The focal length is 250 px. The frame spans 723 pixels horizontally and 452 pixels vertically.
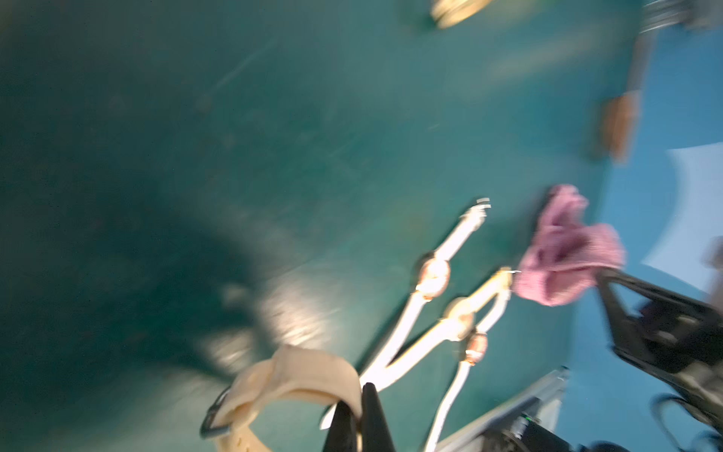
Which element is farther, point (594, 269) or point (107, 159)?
point (594, 269)

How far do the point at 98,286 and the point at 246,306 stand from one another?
0.164ft

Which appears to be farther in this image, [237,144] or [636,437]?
[636,437]

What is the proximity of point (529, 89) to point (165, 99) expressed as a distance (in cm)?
30.0

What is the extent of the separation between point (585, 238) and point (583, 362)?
432mm

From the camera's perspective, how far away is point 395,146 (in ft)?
0.509

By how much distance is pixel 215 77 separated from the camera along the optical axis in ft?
0.314

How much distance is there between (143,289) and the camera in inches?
3.65

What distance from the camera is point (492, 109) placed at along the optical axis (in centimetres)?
21.4

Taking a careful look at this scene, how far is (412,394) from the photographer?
0.210 metres

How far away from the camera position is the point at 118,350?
9.1 cm

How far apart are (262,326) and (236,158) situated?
2.85 inches

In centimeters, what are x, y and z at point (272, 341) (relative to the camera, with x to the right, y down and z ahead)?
(-4.2, 4.5, 12.7)

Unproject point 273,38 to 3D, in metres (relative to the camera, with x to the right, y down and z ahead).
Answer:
(-0.035, -0.081, 0.105)

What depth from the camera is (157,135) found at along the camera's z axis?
3.47 inches

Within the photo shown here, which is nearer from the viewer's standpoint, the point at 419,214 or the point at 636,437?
the point at 419,214

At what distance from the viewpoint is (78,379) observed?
86 millimetres

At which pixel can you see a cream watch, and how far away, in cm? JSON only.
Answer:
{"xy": [297, 371], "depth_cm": 8.2}
